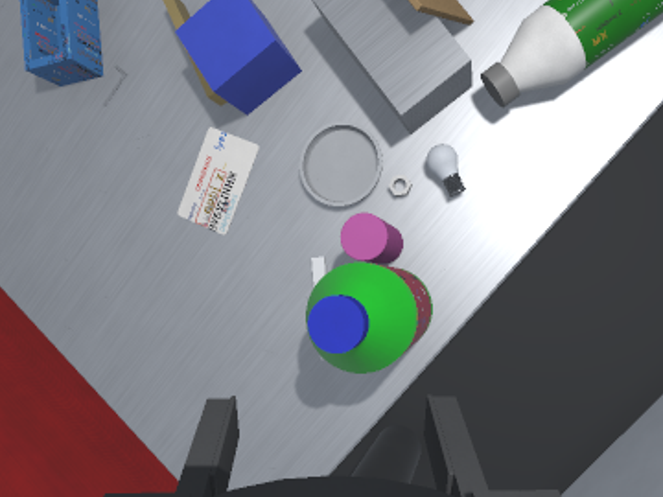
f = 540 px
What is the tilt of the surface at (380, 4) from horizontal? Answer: 0 degrees.
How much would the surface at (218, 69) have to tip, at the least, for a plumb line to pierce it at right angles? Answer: 0 degrees.
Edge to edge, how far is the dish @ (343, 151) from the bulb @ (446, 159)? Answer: 4 cm.
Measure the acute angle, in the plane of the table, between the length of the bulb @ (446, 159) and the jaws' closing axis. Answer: 66 degrees.
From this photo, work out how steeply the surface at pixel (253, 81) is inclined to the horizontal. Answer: 90 degrees.
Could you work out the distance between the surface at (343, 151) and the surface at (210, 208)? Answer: 13 cm.
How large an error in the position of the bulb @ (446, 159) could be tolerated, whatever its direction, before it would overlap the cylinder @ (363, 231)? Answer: 5 cm.
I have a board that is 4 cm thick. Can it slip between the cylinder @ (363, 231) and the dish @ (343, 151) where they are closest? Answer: No.
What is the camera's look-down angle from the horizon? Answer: 74 degrees.
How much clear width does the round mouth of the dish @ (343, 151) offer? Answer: 6 cm.
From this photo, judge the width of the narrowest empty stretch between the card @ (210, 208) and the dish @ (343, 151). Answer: 5 cm.
